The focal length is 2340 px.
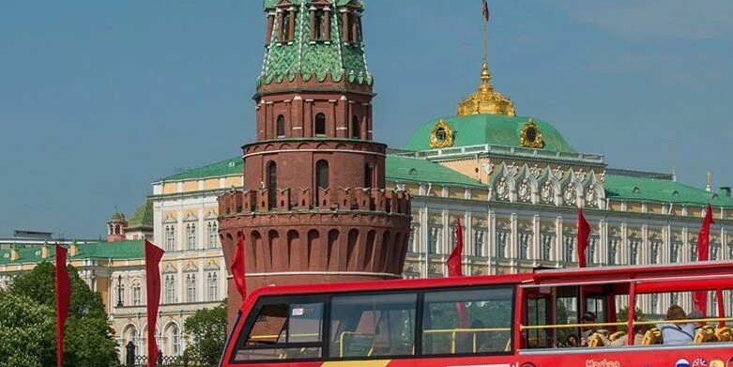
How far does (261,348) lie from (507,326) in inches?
132

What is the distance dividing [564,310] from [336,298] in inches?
112

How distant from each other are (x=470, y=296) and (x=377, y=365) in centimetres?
141

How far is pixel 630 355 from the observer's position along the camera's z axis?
1034 inches

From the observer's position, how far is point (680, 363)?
85.2 feet

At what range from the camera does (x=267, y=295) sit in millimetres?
28382

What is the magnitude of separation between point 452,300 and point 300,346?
6.85 ft

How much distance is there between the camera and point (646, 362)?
85.8ft

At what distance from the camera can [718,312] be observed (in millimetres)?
27159

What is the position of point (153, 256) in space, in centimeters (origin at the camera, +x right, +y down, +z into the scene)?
(-562, 193, 6194)

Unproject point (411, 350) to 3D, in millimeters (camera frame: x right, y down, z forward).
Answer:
(530, 1967, 27549)

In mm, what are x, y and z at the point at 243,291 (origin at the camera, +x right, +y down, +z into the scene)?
(-3967, 3485, 75711)

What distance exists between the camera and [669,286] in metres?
26.9

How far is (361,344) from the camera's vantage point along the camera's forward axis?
91.4 feet

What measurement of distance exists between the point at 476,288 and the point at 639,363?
230 cm

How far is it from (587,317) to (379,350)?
99.1 inches

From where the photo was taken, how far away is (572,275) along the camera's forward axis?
27.0 meters

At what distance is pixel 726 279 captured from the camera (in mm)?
26155
